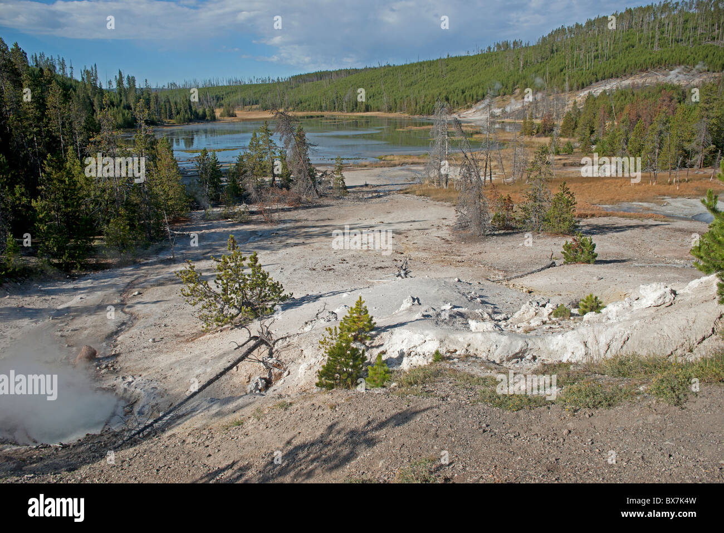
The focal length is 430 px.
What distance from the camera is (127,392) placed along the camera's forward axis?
12.1m

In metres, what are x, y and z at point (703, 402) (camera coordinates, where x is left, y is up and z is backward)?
(-5.33, -2.13, -6.80)

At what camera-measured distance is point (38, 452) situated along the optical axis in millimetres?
8875

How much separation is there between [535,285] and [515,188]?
105 feet

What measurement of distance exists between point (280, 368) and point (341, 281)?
27.5 ft

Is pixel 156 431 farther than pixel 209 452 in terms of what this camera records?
Yes

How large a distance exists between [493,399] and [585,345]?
319cm

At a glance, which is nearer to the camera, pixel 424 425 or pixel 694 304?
pixel 424 425

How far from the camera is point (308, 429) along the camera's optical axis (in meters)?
8.13

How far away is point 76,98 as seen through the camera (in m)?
76.2

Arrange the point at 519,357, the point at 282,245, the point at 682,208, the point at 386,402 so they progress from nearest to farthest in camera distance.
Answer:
1. the point at 386,402
2. the point at 519,357
3. the point at 282,245
4. the point at 682,208

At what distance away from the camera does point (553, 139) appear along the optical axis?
67.1 metres

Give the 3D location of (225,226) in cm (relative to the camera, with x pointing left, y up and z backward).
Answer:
(1067, 311, -3391)

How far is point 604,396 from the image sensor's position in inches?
295

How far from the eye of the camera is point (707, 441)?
600 cm

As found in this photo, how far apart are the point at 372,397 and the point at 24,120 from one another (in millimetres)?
39614

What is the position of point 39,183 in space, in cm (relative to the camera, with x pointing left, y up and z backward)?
(2402, 621, -3241)

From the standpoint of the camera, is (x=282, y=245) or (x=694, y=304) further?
(x=282, y=245)

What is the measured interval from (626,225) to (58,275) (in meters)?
33.9

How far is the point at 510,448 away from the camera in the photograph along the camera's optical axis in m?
6.63

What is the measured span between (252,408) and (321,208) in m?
31.8

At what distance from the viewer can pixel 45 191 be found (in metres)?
22.9

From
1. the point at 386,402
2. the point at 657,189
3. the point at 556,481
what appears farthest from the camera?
the point at 657,189
